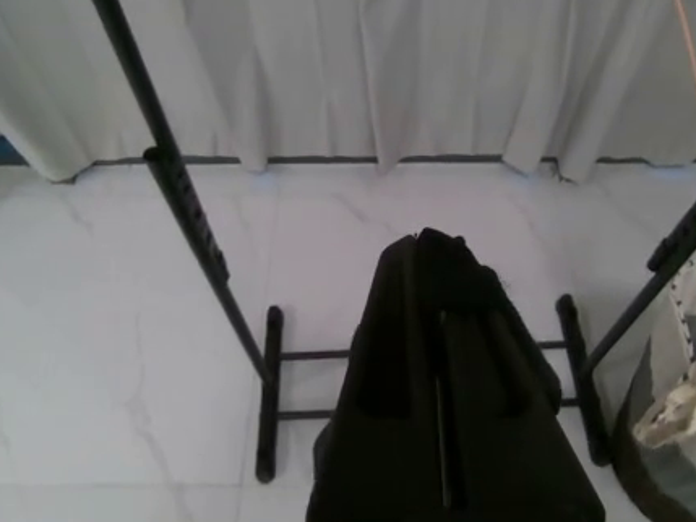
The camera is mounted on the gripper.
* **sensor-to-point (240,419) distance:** 117 centimeters
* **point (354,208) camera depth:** 149 centimeters
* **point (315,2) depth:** 122 centimeters
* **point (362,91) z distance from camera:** 141 centimeters
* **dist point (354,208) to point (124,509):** 91 centimeters
